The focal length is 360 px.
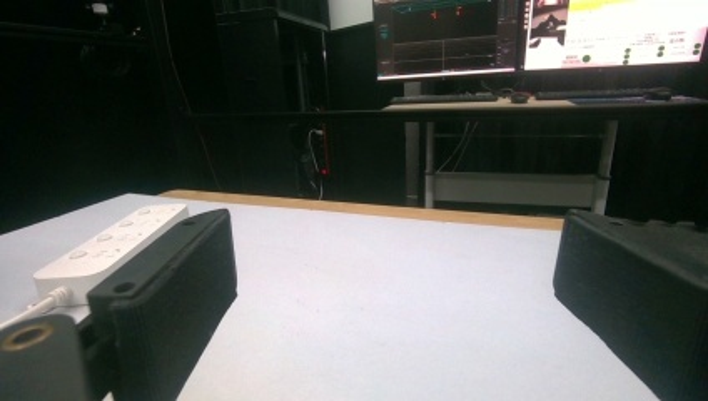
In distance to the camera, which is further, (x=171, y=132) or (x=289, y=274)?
(x=171, y=132)

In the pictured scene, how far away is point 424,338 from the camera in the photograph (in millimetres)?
272

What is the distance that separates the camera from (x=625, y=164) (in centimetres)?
201.0

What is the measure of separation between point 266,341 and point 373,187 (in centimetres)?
209.8

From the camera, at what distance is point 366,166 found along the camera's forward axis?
234.1 centimetres

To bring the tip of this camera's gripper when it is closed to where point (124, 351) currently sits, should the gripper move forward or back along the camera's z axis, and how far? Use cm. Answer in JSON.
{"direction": "back", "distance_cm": 5.6}

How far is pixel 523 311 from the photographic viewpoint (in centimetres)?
29.6

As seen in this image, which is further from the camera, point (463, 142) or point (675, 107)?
point (463, 142)

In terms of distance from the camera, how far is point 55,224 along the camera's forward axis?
0.556m

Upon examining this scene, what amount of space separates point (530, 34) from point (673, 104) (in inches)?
30.95

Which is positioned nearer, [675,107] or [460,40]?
[675,107]

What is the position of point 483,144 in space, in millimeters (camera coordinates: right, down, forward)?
(807, -344, 2252)

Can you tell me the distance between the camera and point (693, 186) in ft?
6.272

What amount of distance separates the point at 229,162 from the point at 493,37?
133.9 cm

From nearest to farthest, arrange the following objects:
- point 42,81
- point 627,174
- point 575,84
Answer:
point 42,81, point 575,84, point 627,174

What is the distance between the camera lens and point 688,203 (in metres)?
1.940

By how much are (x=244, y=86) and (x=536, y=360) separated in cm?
177.4

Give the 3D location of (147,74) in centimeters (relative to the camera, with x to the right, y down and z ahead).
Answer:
(-85.0, -51.9, 148.9)

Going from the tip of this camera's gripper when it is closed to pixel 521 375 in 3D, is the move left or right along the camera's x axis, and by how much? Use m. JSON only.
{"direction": "right", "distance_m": 0.100}

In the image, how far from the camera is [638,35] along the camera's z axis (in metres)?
1.394

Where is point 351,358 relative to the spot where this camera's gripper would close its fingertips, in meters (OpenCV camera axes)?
(-0.010, 0.105, 0.143)

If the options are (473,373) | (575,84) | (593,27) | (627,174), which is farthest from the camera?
(627,174)

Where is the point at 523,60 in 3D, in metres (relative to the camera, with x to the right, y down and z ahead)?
(0.749, -0.613, 1.591)

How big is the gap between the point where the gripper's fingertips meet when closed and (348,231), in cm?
36.6

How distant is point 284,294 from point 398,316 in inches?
4.28

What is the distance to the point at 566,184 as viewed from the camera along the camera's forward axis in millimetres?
1684

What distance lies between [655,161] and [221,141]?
2.272 meters
